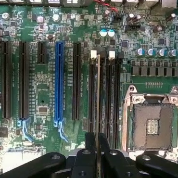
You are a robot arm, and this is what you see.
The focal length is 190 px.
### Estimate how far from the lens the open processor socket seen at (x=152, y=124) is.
Approximately 239 mm.

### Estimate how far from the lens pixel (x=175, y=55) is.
Approximately 227 mm.

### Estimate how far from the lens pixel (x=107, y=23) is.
Approximately 224 mm.

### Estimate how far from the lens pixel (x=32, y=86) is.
Approximately 222 mm.

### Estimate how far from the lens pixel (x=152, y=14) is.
Approximately 227 mm.

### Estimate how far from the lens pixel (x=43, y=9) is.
Approximately 215 mm.

